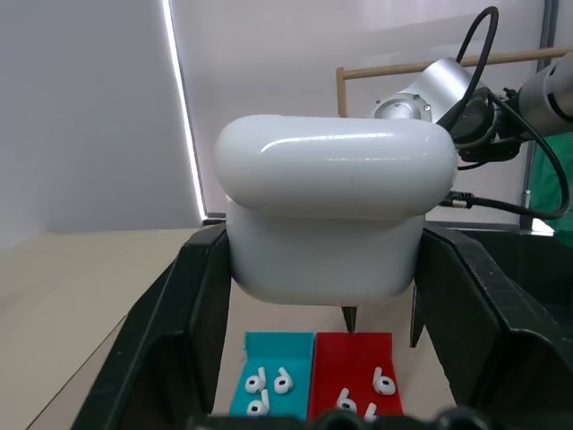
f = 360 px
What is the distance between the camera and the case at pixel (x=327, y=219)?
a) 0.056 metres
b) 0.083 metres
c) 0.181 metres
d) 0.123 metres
b)
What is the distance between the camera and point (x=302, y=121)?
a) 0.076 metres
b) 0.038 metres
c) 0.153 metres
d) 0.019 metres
a)
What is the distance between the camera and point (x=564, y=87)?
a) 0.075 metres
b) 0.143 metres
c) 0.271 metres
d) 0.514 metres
c)
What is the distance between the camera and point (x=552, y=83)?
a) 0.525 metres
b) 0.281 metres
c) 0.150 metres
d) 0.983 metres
b)
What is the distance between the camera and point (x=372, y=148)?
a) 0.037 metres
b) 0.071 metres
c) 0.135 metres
b)
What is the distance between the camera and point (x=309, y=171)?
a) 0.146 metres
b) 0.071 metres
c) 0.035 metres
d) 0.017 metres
b)
